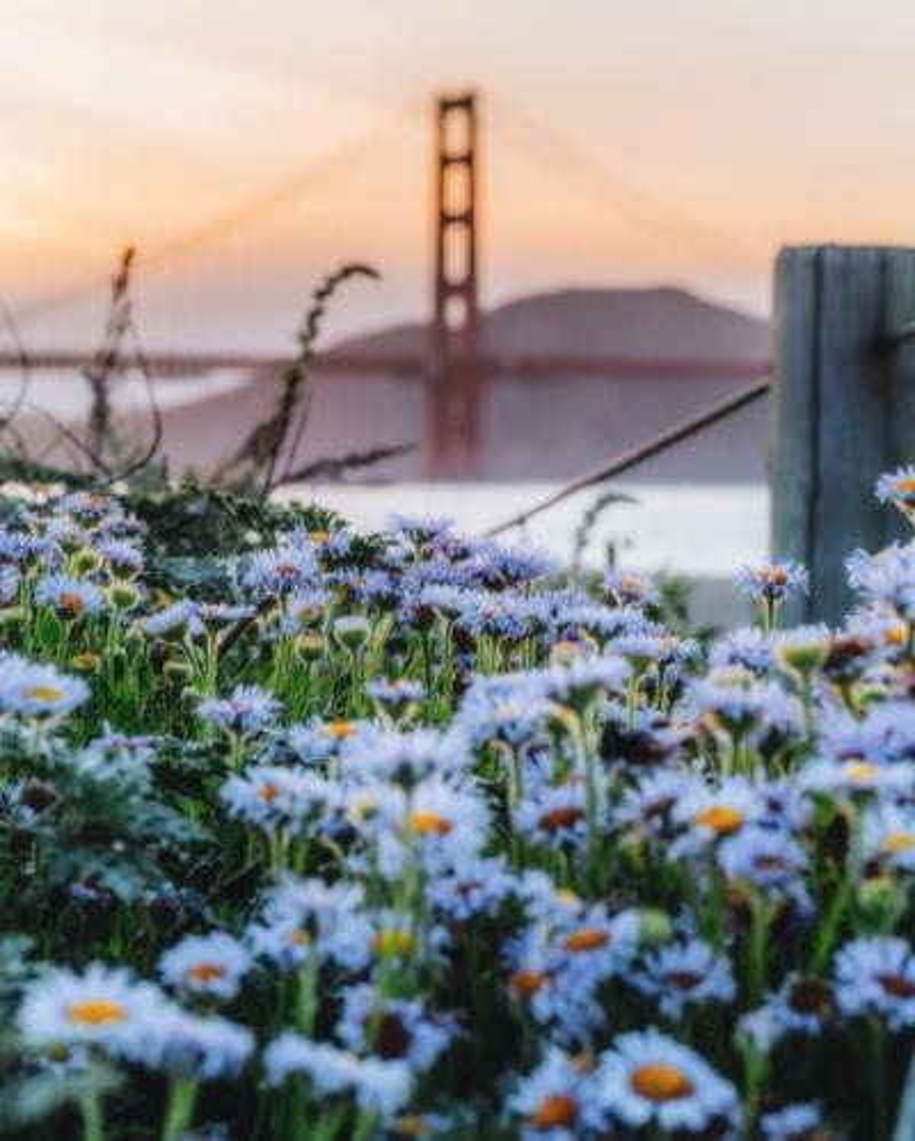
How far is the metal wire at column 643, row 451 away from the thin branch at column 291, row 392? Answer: 1.6 feet
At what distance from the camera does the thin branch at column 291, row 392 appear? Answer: 10.5 feet
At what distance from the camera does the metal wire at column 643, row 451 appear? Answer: 11.4 feet
